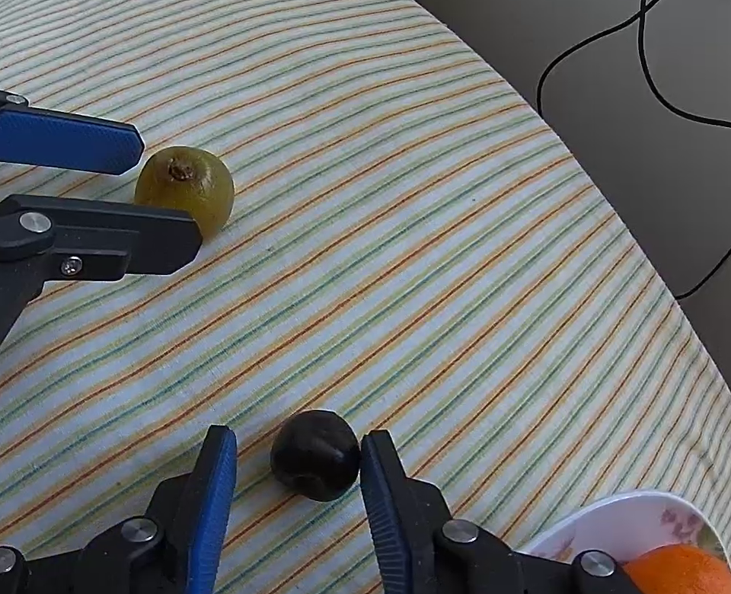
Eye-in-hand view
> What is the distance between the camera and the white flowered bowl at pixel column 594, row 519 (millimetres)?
111 mm
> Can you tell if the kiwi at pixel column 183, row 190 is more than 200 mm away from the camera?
no
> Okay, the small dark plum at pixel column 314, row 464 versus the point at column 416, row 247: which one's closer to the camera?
the small dark plum at pixel column 314, row 464
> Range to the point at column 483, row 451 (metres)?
0.143 m
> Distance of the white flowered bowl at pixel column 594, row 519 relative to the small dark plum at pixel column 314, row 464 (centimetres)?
8.2 cm
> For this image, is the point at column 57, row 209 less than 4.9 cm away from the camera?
no
